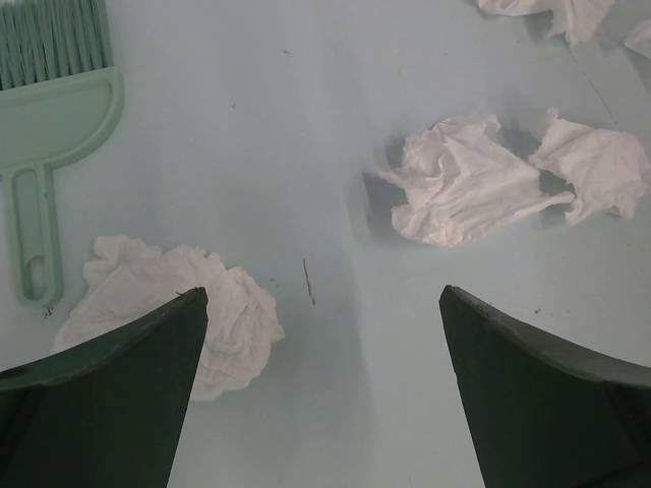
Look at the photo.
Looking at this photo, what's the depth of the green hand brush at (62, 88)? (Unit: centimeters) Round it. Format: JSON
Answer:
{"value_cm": 23}
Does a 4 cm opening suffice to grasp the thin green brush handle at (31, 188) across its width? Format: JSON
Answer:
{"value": true}
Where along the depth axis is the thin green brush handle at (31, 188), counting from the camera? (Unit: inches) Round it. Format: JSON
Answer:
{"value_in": 9}
